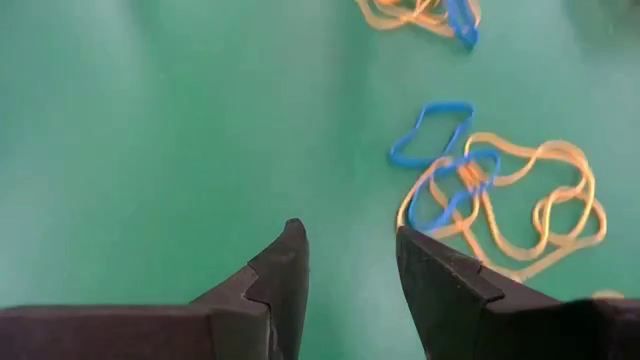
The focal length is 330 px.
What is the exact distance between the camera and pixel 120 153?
203 mm

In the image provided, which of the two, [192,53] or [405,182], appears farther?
[192,53]

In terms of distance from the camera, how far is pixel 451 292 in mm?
70

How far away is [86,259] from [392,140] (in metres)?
0.193

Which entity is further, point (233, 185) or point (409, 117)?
point (409, 117)

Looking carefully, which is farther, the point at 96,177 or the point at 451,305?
the point at 96,177

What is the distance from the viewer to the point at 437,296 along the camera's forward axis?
0.249 ft

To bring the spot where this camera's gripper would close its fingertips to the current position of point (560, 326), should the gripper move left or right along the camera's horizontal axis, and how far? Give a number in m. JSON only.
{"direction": "right", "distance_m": 0.021}

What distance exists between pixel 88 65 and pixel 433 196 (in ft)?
0.852

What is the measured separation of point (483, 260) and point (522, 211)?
0.046 meters

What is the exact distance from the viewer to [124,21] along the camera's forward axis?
0.846 ft

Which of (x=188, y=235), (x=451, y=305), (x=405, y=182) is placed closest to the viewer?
(x=451, y=305)

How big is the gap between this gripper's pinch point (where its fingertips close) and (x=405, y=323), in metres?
0.087

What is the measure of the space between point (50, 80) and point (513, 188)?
32.4cm

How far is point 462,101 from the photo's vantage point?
0.793ft

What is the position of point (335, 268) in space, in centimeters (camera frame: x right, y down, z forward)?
(0.6, 4.8, 17.9)

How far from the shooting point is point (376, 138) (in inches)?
8.70

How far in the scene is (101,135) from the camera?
0.208 m

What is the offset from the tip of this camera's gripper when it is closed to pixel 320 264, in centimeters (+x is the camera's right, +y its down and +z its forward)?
(-1.3, 2.7, 7.0)

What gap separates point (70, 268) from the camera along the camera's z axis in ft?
0.556

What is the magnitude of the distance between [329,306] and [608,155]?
223 millimetres

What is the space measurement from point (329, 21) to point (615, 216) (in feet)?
0.820

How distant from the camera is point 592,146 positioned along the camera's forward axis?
0.230 meters

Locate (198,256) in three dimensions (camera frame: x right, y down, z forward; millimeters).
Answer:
(-69, 41, 177)

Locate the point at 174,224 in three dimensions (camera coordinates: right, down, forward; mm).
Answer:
(-86, 24, 184)

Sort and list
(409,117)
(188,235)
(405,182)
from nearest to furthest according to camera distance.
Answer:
1. (188,235)
2. (405,182)
3. (409,117)

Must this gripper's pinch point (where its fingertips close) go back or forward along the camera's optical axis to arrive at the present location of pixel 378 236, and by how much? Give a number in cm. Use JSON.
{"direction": "forward", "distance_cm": 8.0}
